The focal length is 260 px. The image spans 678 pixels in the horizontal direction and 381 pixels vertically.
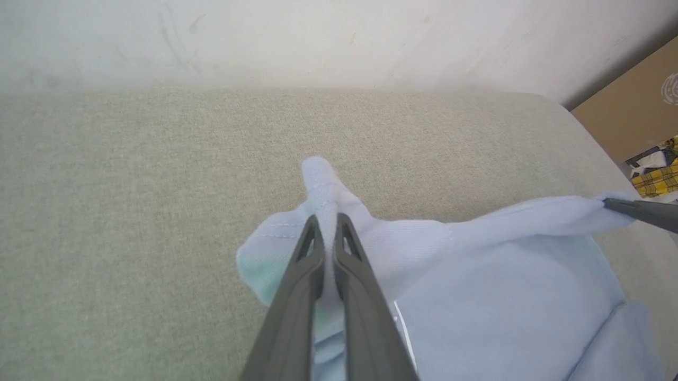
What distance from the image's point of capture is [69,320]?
0.14 meters

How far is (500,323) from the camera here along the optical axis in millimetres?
219

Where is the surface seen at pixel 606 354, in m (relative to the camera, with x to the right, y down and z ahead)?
(0.255, 0.162, 0.226)

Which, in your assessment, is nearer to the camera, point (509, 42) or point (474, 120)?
point (474, 120)

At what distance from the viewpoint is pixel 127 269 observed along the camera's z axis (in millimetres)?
168

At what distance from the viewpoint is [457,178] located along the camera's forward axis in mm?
304

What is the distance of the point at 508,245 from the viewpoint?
0.26 metres

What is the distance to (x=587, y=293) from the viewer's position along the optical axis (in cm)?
26.7

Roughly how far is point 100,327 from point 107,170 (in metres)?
0.12

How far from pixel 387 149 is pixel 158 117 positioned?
0.23 meters

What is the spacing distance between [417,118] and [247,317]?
1.007 ft

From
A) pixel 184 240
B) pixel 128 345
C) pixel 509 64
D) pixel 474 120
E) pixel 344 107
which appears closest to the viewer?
pixel 128 345

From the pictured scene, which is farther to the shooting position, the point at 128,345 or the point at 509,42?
the point at 509,42

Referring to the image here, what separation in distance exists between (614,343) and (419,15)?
47.3 centimetres

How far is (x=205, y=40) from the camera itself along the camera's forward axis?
342mm

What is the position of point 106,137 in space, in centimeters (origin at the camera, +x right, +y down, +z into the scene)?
(-19.6, -4.0, 21.7)

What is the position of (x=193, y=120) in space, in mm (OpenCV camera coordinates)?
(-139, -62, 253)

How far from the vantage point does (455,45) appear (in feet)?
1.58

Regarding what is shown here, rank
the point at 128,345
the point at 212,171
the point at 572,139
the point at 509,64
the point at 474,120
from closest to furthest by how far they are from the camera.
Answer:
the point at 128,345
the point at 212,171
the point at 474,120
the point at 572,139
the point at 509,64

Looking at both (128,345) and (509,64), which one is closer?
(128,345)

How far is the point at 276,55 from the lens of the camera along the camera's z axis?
15.48 inches

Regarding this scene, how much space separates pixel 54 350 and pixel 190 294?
74mm

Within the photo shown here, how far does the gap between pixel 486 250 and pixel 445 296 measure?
7.0cm
